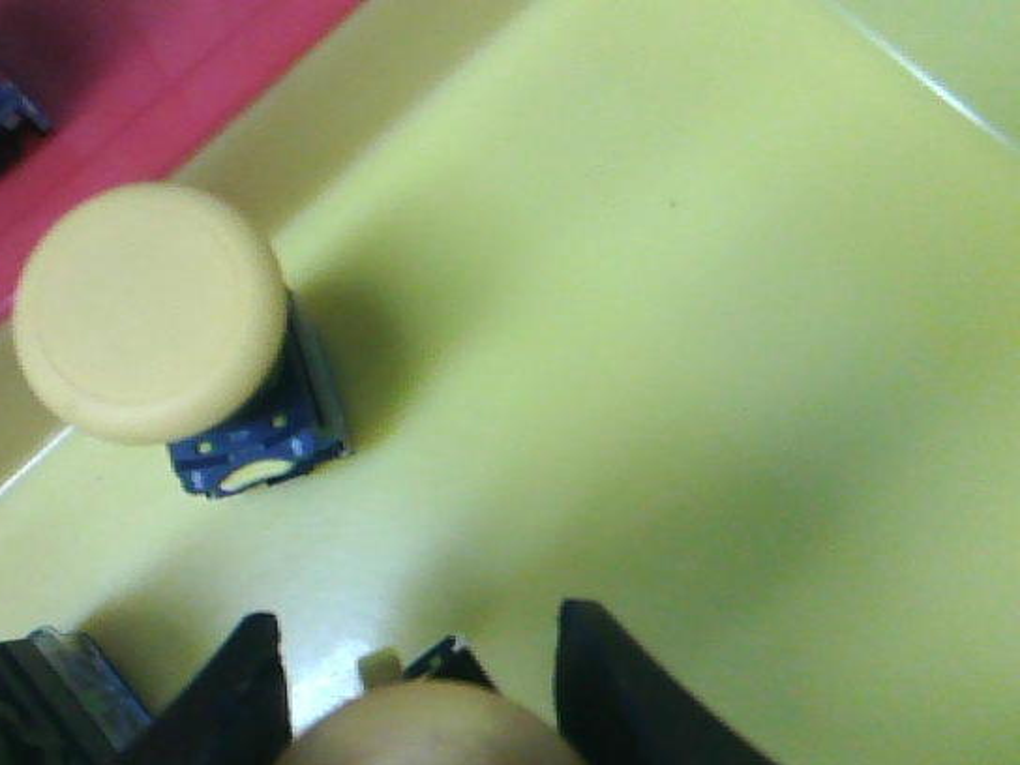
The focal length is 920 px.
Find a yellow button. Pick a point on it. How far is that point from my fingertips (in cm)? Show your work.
Where the fingertips would meet: at (438, 681), depth ≈ 11.7 cm
Yellow button: at (150, 299), depth ≈ 13.0 cm
Ahead = object depth − fingertip depth = 13.0 − 11.7 = 1.3 cm
Right of the fingertips ≈ -4.0 cm
Down from the fingertips ≈ -5.0 cm
Straight-line distance = √(ahead² + right² + down²) = √(1.3² + (-4.0)² + (-5.0)²) = 6.5 cm
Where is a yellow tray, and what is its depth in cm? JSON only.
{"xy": [655, 272], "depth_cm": 20.1}
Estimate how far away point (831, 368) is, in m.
0.19
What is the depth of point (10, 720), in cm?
14.8
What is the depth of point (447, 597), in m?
0.19
